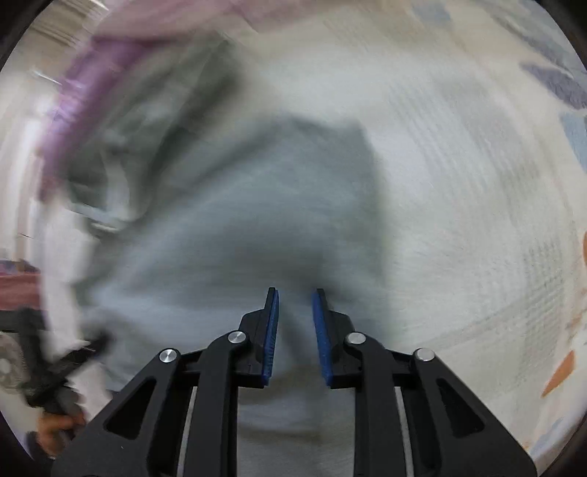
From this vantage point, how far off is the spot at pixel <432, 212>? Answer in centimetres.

15.7 cm

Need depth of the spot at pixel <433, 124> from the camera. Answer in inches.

6.4 in

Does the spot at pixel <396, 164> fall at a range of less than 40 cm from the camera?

Yes

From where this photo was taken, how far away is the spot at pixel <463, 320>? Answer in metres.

0.139 m

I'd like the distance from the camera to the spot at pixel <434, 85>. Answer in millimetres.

164 mm

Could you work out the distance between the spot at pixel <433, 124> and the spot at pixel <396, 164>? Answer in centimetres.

6.4 cm

